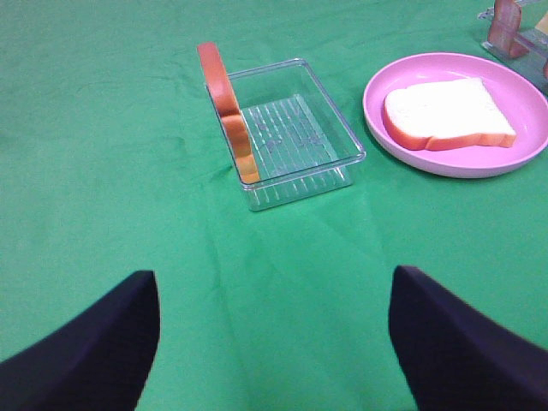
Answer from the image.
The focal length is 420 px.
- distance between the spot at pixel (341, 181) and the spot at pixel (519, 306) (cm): 19.9
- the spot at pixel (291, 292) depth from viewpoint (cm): 38.5
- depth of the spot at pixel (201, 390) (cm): 33.5
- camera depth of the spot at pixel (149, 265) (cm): 41.1
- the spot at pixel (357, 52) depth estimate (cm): 63.4
